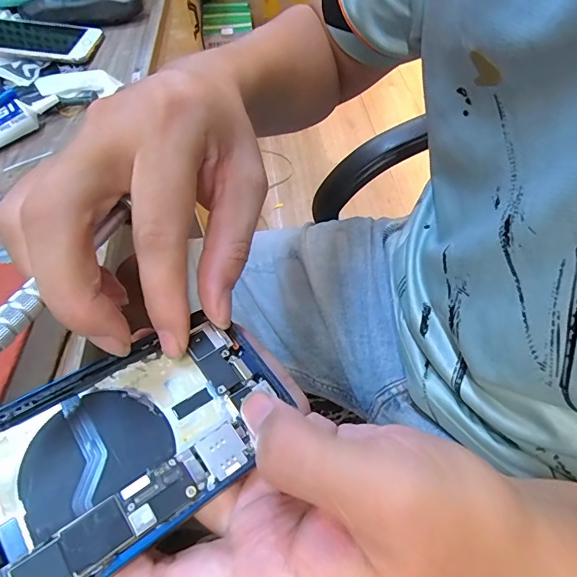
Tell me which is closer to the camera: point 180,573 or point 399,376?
point 180,573

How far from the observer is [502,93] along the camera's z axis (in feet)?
0.820

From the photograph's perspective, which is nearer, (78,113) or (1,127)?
(1,127)

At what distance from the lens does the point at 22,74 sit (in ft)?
1.488

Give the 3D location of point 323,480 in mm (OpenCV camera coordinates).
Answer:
(10, 58, 136)

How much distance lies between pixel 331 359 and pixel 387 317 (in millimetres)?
76

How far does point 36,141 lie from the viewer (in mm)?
400

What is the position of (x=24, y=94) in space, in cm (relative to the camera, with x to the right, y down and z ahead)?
(-27.3, -20.0, 42.8)

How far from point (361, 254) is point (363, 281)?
3.4 cm

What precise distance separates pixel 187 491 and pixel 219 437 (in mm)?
22

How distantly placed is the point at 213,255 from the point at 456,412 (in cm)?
25.9

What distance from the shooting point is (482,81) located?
0.844ft

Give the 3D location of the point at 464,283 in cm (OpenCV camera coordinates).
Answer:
(12.6, -0.5, 31.2)

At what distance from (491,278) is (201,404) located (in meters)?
0.202

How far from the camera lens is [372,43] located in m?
0.339

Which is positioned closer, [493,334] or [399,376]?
[493,334]

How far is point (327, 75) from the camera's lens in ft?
1.222

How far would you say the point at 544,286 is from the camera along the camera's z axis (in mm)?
246

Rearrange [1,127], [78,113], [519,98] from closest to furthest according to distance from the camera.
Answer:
[519,98] < [1,127] < [78,113]

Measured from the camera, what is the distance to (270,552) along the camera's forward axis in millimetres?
143

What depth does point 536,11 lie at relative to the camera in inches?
8.27

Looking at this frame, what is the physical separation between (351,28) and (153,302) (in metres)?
0.287

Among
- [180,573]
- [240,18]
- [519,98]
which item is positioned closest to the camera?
[180,573]
